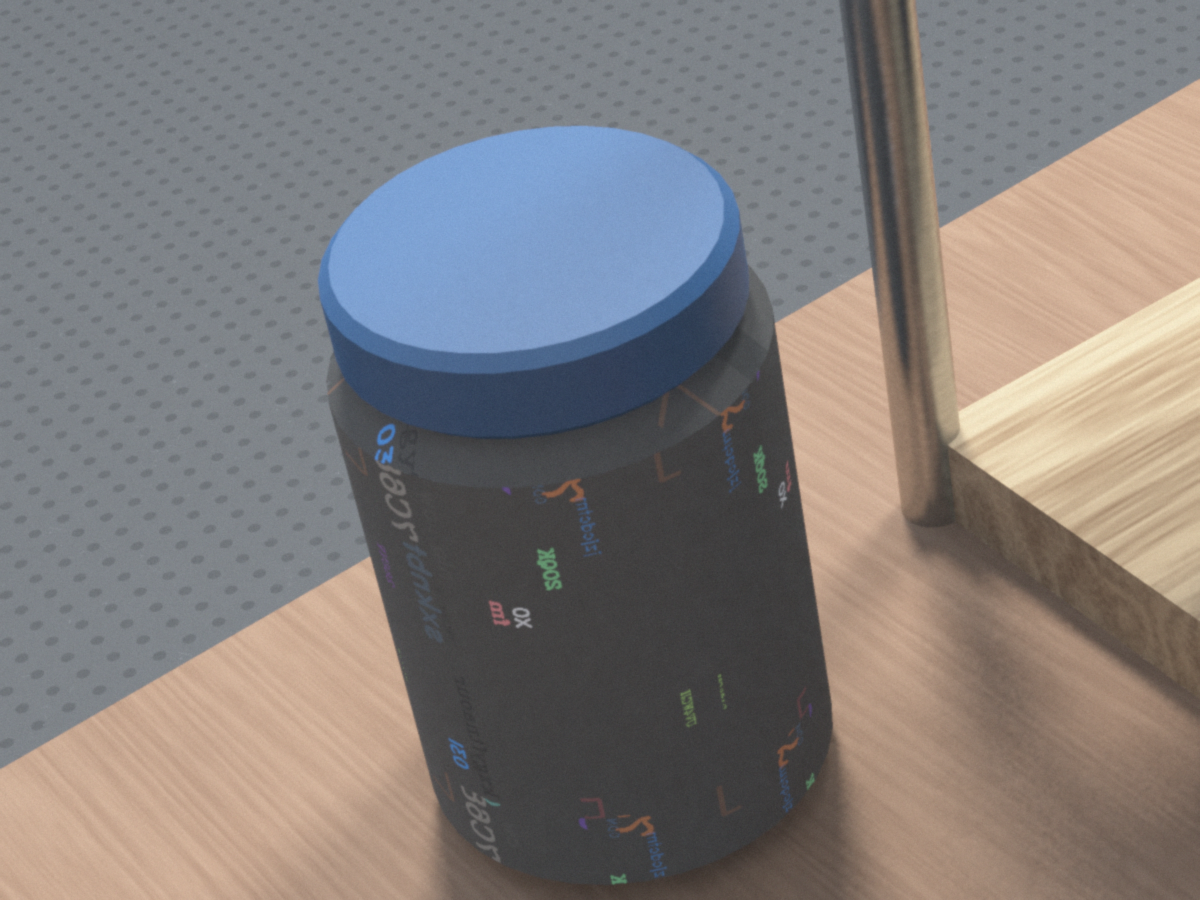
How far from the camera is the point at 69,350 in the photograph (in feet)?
5.73

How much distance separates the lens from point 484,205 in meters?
0.42

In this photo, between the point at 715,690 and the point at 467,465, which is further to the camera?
the point at 715,690

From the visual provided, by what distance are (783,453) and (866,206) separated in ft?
0.22

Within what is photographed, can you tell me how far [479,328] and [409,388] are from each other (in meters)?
0.01

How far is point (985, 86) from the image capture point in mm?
1820

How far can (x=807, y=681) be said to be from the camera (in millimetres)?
450

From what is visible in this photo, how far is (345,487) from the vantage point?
1.59m

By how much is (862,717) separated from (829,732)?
0.047 ft

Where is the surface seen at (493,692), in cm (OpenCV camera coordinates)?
(-1.6, 3.6, 42.8)

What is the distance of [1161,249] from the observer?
1.870 feet

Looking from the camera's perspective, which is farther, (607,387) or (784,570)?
(784,570)

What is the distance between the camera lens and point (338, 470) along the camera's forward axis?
160.7cm

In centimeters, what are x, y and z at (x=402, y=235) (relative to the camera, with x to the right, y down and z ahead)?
(-2.9, -3.1, 41.9)

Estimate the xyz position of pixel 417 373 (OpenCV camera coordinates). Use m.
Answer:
(-0.025, -0.011, 0.396)

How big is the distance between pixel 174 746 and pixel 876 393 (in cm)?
15.0

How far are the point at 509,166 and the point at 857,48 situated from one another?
0.211ft

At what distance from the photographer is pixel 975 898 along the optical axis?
0.44 metres

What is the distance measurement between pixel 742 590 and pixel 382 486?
56mm

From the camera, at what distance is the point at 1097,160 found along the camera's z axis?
0.60 m
